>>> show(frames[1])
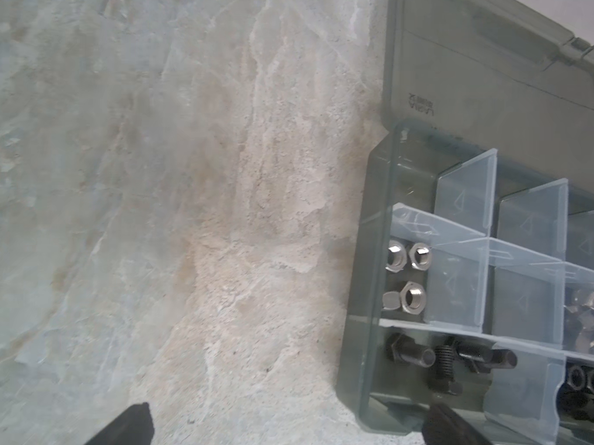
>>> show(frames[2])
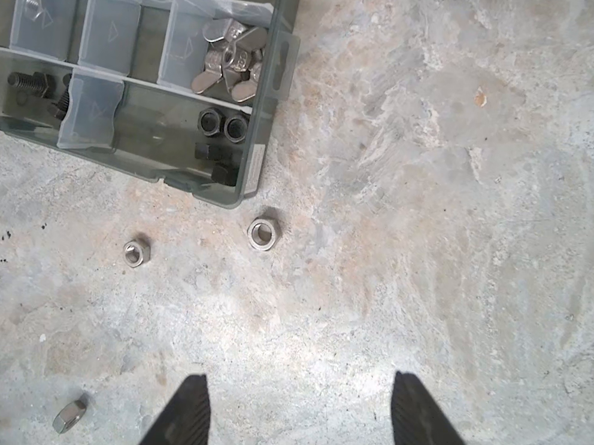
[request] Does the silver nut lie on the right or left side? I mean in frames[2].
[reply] left
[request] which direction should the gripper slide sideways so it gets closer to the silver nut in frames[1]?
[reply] right
